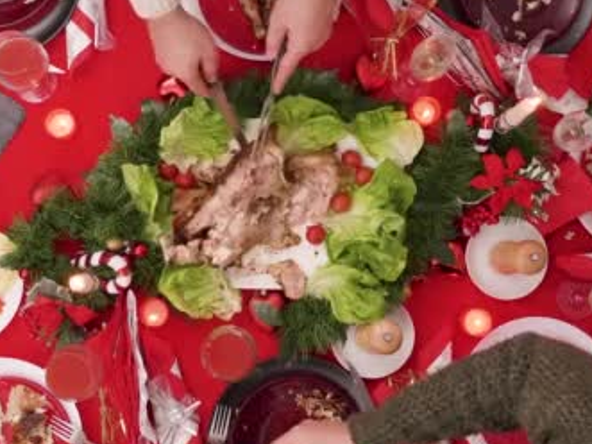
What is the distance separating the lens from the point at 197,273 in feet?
5.18

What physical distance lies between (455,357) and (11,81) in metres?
1.10

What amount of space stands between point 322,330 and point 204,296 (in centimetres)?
25

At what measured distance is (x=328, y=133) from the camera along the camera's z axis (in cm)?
161

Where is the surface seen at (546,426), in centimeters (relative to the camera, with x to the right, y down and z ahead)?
(38, 31, 120)

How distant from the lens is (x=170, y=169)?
62.6 inches

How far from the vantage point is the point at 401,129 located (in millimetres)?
1621

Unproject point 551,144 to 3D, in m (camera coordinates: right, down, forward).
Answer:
(0.55, -0.17, 1.70)

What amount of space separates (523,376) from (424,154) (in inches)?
21.9

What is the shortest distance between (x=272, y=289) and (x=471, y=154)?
0.49m

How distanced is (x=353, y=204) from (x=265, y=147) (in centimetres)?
21

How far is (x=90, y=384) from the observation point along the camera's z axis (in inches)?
60.4

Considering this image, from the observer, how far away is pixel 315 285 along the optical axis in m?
1.60

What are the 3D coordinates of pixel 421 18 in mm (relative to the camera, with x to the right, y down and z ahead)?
(270, -438, 1692)

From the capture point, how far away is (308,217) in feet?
5.35

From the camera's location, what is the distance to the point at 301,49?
4.92 ft

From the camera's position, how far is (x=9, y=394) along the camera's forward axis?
1.64 meters

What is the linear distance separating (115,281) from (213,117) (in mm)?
378
